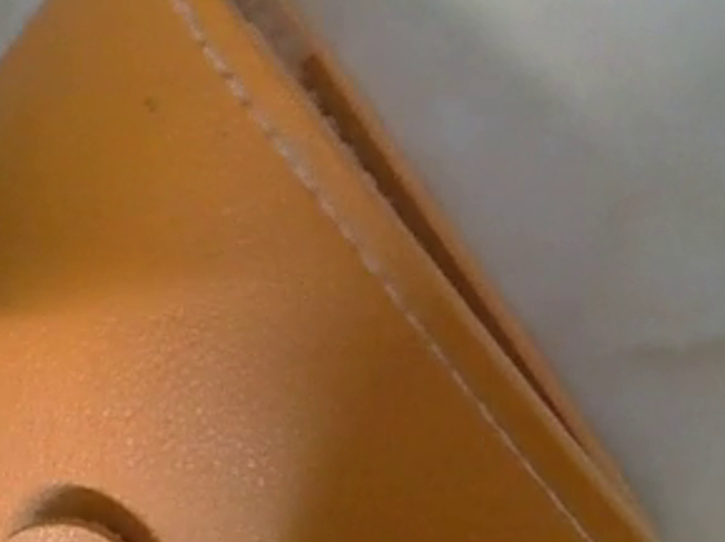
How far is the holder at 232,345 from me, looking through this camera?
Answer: About 0.086 meters.
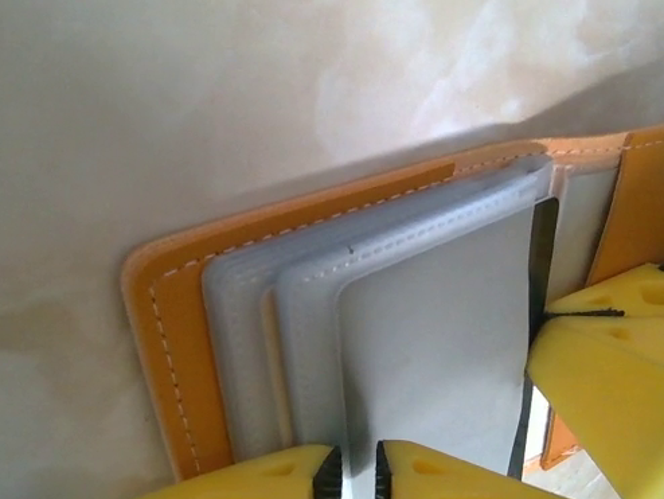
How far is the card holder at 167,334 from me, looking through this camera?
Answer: About 0.073 meters.
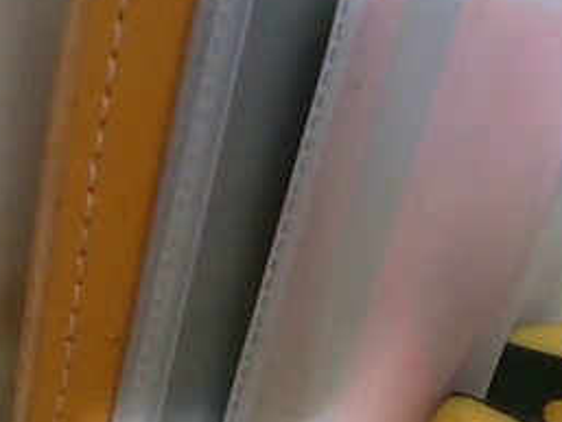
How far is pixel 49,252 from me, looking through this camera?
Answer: About 0.073 meters.
